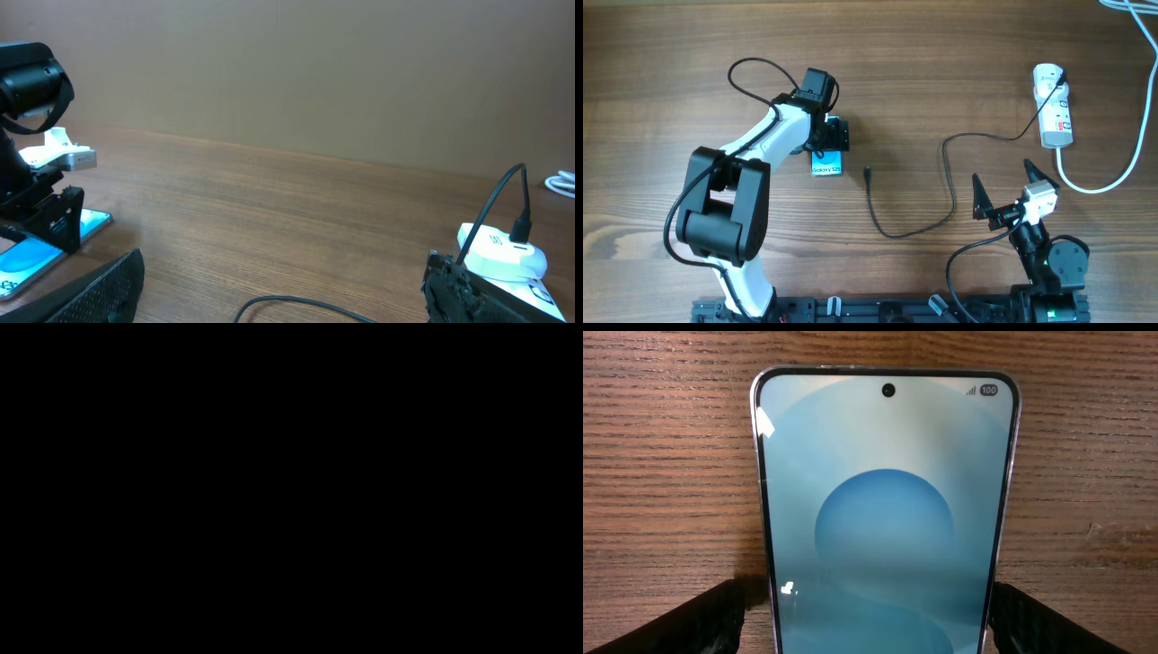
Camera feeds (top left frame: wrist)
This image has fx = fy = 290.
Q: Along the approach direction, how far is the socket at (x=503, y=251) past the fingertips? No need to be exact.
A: 16cm
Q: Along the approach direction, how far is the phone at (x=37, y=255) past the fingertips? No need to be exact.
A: 18cm
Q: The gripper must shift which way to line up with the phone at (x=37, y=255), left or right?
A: left
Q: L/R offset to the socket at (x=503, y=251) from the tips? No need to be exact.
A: right by 22cm
